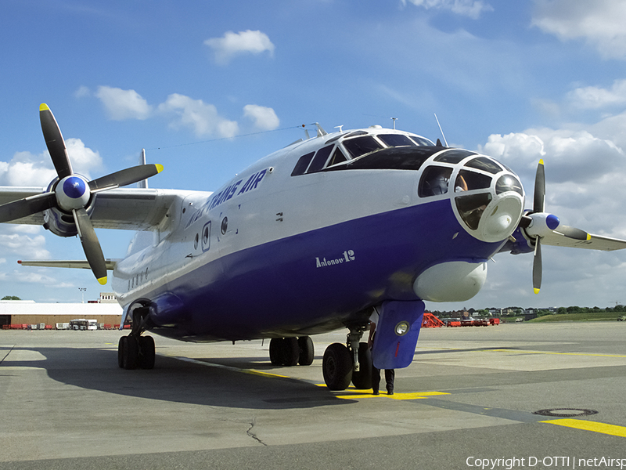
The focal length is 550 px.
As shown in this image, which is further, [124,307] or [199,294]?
[124,307]

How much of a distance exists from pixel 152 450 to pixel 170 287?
30.3 ft

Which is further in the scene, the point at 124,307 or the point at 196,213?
the point at 124,307

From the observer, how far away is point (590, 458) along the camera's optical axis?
4.84 meters

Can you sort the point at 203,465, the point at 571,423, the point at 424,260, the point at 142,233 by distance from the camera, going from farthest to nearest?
the point at 142,233 > the point at 424,260 > the point at 571,423 > the point at 203,465

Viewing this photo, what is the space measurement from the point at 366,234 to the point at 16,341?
3587cm

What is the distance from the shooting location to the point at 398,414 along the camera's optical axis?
746 cm

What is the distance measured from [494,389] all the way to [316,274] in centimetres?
410

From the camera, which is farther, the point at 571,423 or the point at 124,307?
the point at 124,307

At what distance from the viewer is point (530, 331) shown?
4160 centimetres

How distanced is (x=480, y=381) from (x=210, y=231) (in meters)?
6.51

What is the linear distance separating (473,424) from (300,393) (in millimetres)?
4002

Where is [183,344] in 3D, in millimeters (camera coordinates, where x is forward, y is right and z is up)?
(35238, -8323, -7014)

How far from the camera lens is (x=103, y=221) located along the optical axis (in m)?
17.1

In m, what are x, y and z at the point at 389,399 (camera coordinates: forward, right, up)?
(8.96, 1.24, -2.67)

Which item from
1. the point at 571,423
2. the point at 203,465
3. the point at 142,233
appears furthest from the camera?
the point at 142,233

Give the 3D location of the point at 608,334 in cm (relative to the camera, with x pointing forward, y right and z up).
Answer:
(3277, 1742, -588)

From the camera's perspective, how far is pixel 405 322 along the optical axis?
876 centimetres

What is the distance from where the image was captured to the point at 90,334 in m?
54.1

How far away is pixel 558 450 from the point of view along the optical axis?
5189 millimetres

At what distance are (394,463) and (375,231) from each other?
3.69 meters

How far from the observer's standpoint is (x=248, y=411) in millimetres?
7892

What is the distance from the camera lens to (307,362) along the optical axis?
53.8ft
